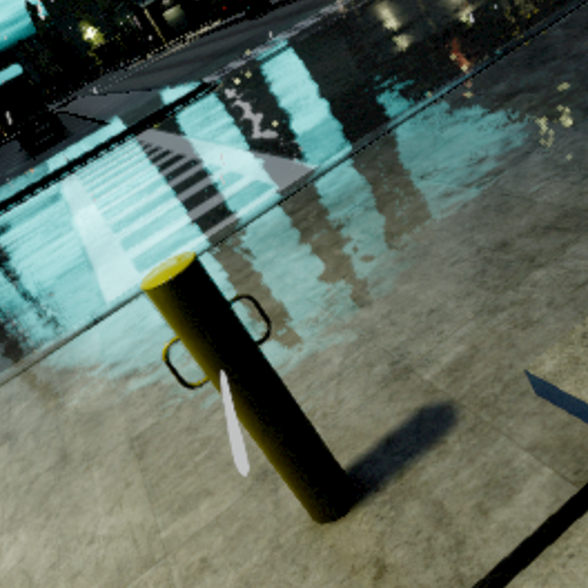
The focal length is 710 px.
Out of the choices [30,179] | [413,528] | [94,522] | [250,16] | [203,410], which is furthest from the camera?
[250,16]

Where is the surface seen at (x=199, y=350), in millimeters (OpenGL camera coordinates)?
(-307, -190, -2530)

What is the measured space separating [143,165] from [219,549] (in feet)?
43.6

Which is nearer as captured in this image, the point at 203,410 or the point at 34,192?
the point at 203,410

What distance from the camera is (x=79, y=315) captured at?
8322 millimetres

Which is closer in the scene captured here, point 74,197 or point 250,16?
point 74,197

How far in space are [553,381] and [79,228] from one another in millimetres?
11487

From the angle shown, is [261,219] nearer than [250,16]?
Yes

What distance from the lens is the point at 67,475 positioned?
446 centimetres

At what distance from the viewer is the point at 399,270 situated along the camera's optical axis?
440 cm

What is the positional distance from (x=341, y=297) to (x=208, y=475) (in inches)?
56.5

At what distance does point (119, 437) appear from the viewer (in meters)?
4.53

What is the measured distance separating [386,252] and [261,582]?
2481mm

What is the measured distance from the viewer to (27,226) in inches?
645

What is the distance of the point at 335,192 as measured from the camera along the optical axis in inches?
252

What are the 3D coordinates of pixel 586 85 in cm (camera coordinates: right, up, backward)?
(235, 167, -538)

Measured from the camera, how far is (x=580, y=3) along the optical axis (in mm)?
7538

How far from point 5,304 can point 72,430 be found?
635 cm

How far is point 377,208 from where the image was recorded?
551 centimetres

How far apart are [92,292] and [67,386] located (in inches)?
128

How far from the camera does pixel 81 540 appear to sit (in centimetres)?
378

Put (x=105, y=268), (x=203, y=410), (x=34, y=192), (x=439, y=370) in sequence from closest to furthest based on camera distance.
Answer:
1. (x=439, y=370)
2. (x=203, y=410)
3. (x=105, y=268)
4. (x=34, y=192)

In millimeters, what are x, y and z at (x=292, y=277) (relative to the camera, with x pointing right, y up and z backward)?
(23, 131, -5228)
